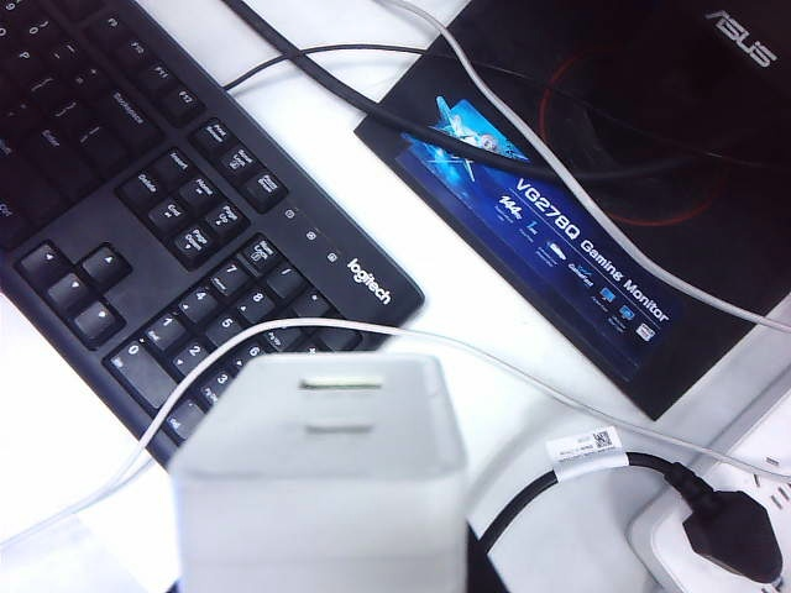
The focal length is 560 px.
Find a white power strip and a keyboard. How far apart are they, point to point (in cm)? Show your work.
White power strip: at (757, 437), depth ≈ 29.3 cm
Keyboard: at (163, 229), depth ≈ 28.0 cm
Gap in the image plane ≈ 32.1 cm
Depth gap = 29.3 - 28.0 = 1.3 cm
Distance = √(gap in the image plane² + depth gap²) = √(32.1² + 1.3²) = 32.1 cm
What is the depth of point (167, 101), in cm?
29.6
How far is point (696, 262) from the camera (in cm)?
33.2
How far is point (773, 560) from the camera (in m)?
0.254
